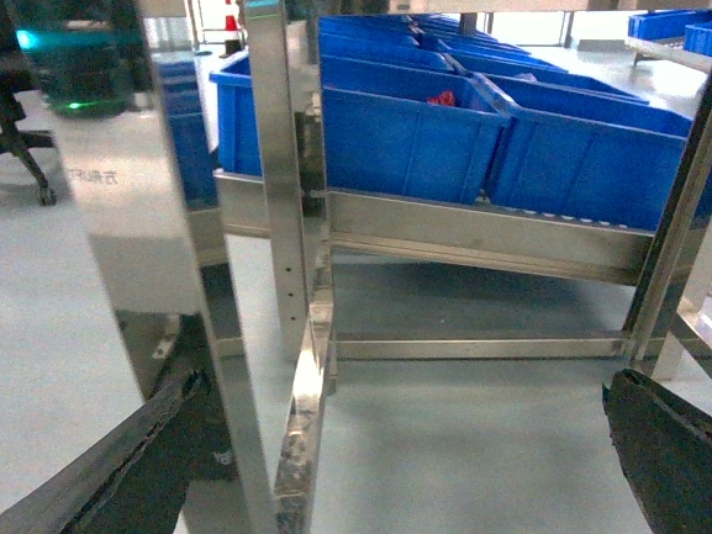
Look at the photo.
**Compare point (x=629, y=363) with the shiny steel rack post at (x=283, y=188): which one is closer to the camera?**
shiny steel rack post at (x=283, y=188)

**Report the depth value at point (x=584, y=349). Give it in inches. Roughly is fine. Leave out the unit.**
36

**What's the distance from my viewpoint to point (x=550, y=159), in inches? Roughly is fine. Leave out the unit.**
32

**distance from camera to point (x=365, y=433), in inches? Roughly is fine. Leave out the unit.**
31

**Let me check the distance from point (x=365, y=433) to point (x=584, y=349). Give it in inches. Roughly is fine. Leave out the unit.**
17

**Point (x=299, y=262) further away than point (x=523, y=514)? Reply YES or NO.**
YES.

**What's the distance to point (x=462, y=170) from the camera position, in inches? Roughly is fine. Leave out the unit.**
33

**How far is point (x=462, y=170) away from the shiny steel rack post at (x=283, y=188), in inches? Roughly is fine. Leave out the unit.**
12

